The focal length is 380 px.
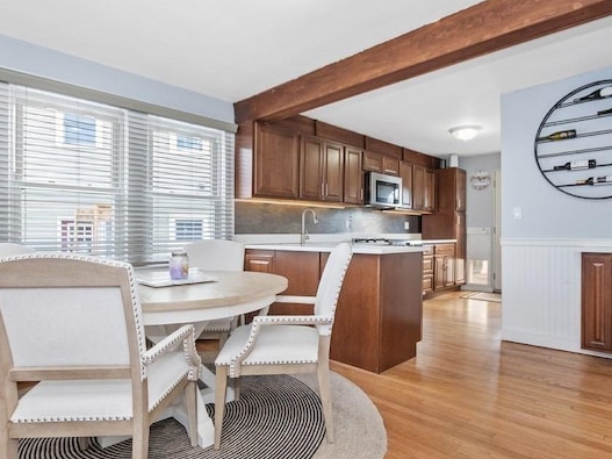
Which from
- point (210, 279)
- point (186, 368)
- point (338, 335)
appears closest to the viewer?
point (186, 368)

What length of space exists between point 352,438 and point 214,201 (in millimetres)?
2636

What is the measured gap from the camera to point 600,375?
2.55 meters

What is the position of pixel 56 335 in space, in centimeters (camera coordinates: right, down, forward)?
(-76, 32, 119)

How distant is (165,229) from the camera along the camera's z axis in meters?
3.46

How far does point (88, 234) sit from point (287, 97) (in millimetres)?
1968

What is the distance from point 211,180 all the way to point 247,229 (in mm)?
664

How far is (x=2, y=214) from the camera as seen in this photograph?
266 cm

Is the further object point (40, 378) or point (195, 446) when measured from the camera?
point (195, 446)

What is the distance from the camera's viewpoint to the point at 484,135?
5042 millimetres

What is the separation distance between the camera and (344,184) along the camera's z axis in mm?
4742

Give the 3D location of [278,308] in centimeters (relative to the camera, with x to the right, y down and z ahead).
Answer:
(-25, 72, 346)

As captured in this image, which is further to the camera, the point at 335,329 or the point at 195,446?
the point at 335,329

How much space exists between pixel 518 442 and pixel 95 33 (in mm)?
3427

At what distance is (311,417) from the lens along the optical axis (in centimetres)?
202

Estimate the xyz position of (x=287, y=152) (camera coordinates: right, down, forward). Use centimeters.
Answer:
(-19, -82, 405)

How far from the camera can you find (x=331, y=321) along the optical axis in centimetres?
176

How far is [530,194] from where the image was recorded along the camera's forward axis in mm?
3392

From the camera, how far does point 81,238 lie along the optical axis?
118 inches

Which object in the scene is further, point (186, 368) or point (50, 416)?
point (186, 368)

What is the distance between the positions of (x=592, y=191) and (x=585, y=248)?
1.59 feet

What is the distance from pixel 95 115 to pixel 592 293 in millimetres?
4241

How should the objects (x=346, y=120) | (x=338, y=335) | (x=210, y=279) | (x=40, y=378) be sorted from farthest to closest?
(x=346, y=120)
(x=338, y=335)
(x=210, y=279)
(x=40, y=378)
